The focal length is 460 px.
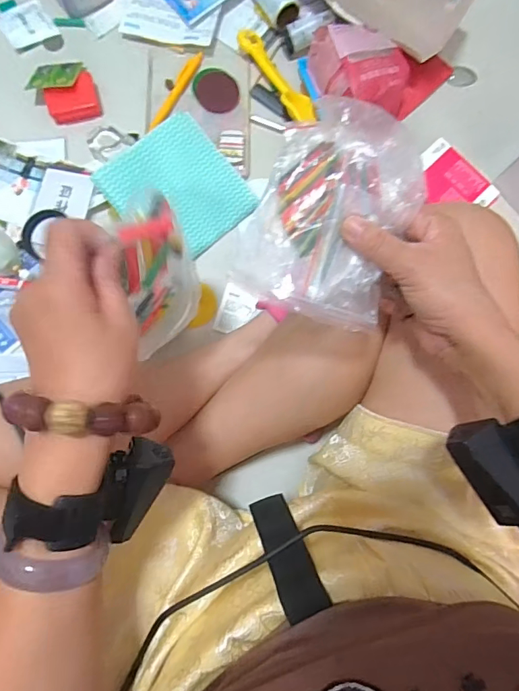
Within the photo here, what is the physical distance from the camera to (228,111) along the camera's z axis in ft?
1.970

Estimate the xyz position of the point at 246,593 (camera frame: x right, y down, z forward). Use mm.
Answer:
(-10, 187, 344)

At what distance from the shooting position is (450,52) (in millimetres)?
643

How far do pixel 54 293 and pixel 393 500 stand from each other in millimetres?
316

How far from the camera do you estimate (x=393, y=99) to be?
22.44 inches

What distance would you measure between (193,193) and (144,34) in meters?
0.244

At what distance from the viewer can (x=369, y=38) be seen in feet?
1.859

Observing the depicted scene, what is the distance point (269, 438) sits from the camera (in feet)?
1.501

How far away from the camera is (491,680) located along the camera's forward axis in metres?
0.200

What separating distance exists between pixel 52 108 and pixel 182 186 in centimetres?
19.8

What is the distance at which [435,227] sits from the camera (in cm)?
30.7

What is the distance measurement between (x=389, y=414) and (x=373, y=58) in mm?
432

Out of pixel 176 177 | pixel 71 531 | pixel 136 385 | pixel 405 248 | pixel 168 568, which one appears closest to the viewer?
pixel 71 531

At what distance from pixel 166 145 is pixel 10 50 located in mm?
263

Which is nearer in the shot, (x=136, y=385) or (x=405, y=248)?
(x=405, y=248)

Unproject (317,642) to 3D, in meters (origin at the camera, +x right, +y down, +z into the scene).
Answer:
(0.034, 0.173, 0.266)

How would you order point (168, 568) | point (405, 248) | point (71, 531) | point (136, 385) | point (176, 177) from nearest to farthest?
point (71, 531) → point (405, 248) → point (168, 568) → point (136, 385) → point (176, 177)

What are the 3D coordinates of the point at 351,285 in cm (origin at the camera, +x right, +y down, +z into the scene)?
(6.5, -4.2, 32.2)

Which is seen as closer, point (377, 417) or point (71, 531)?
point (71, 531)

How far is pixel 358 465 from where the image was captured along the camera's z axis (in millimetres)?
410

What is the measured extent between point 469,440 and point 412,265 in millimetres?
116

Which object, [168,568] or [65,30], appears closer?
[168,568]

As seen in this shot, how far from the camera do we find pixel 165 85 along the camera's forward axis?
1.977 feet
